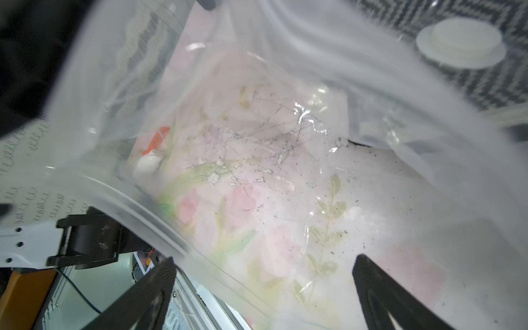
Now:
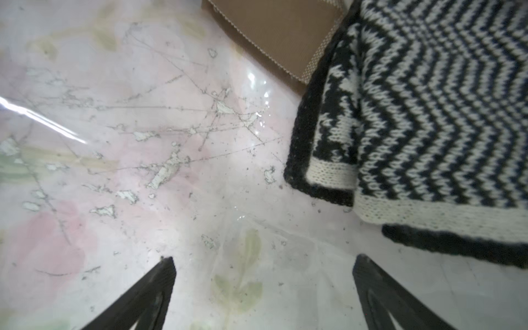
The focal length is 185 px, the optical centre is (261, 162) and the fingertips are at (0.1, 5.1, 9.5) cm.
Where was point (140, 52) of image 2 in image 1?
[260, 103]
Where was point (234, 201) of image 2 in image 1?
[320, 161]
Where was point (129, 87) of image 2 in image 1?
[259, 121]
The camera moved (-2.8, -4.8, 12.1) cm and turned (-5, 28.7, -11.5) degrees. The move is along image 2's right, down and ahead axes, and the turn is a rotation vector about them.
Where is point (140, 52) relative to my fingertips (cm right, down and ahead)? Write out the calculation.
Match in image 1: (260, 103)
Lens distortion: small
Without the rotation = (260, 103) rotated by (5, -28.7, 11.5) degrees = (174, 66)
Disparity in x = 174 - 140 = 34 px
Pixels from centre = 174 - 261 = -87 px
Depth = (focal length * move right - pixels from centre * move ahead) / disparity = (185 * (-2.8) - (-87) * 12.1) / 34 = (-518 - (-1052.7)) / 34 = 534.7 / 34 = 15.7 cm
Right of the camera: about -10.3 cm
Down from the camera: about -8.7 cm
Offset = (right, down, depth) - fingertips = (-10.3, -8.7, 15.7) - (0.1, 5.1, 9.5) = (-10.4, -13.8, 6.2) cm
Would the fingertips close on that exact spot? no
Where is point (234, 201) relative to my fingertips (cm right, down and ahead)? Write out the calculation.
Match in image 1: (320, 161)
Lens distortion: small
Without the rotation = (320, 161) rotated by (5, -28.7, 11.5) degrees = (226, 147)
Disparity in y = 147 - 201 = -54 px
Pixels from centre = 147 - 162 = -15 px
Depth = (focal length * move down - pixels from centre * move ahead) / disparity = (185 * (-4.8) - (-15) * 12.1) / (-54) = (-888 - (-181.5)) / (-54) = -706.5 / (-54) = 13.1 cm
Right of the camera: about -1.9 cm
Down from the camera: about 2.6 cm
Offset = (right, down, depth) - fingertips = (-1.9, 2.6, 13.1) - (0.1, 5.1, 9.5) = (-2.0, -2.5, 3.6) cm
Would the fingertips close on that exact spot? no
